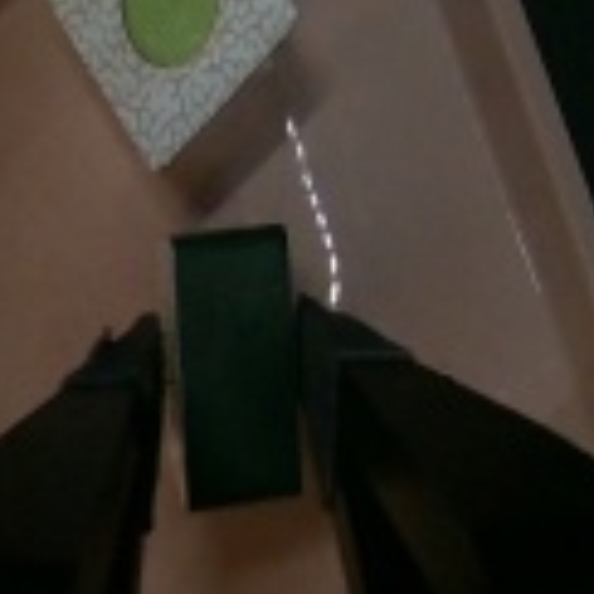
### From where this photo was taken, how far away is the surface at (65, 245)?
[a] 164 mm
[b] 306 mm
a

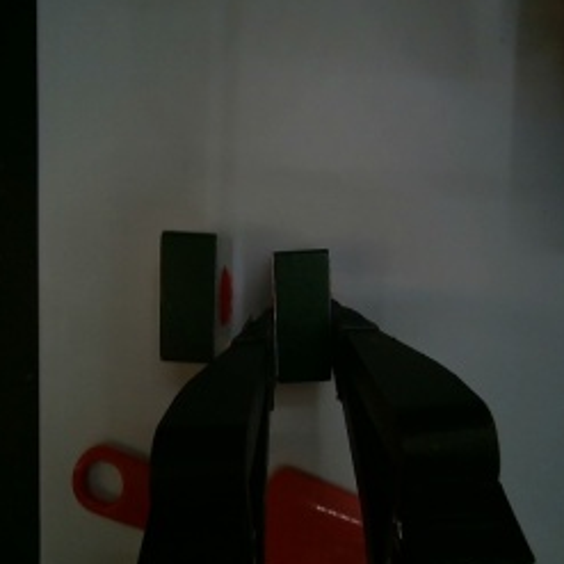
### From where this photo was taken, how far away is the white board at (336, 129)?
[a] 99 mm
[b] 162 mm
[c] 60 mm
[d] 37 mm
b

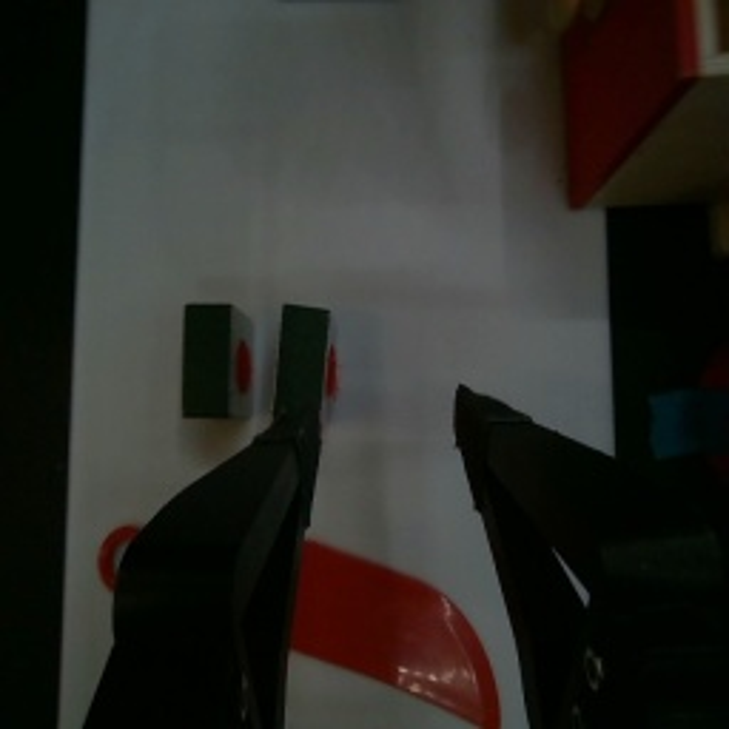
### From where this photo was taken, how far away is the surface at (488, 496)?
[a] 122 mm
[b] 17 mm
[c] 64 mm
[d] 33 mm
a

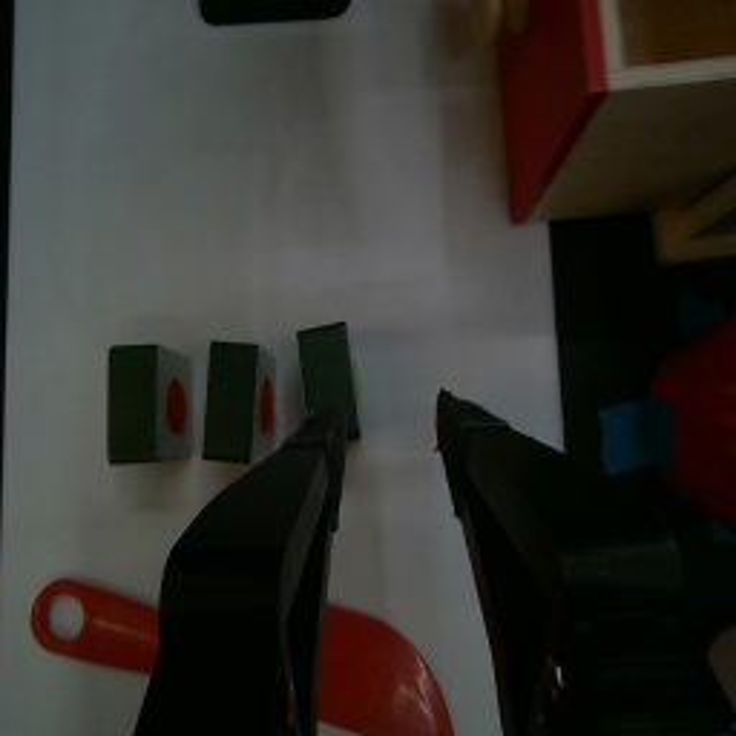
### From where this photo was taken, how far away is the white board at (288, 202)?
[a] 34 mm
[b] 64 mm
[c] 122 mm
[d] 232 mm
d

